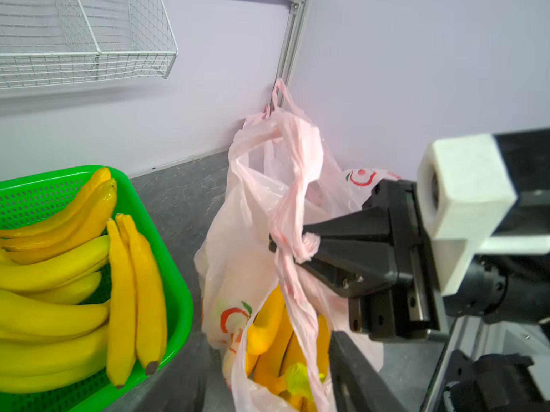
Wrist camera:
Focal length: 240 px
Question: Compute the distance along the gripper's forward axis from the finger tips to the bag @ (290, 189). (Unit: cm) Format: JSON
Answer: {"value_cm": 6.0}

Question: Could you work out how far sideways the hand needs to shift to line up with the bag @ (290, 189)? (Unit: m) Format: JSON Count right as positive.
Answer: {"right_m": 0.015}

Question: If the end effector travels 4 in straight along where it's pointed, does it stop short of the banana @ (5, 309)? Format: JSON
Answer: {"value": true}

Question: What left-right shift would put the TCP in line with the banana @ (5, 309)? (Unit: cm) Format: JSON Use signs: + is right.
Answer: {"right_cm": -29.4}

